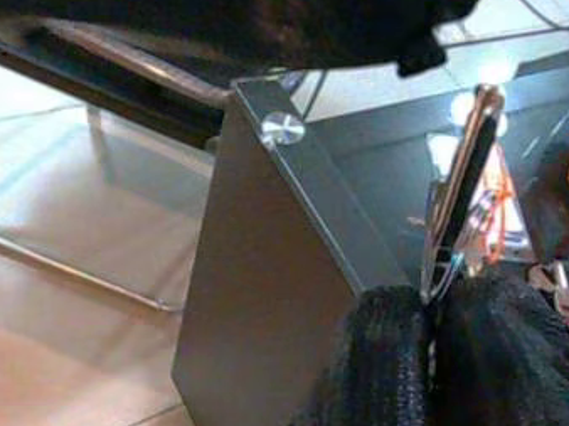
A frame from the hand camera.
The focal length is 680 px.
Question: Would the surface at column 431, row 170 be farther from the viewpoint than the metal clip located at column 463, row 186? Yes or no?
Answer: Yes

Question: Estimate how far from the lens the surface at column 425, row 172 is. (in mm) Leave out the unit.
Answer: 470

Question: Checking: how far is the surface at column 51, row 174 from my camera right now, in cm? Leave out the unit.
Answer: 108.8

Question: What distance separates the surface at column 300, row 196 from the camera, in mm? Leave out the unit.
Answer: 436

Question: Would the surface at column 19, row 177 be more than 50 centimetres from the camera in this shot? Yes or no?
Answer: Yes

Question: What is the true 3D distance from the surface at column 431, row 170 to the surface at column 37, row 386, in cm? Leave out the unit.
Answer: 64.4

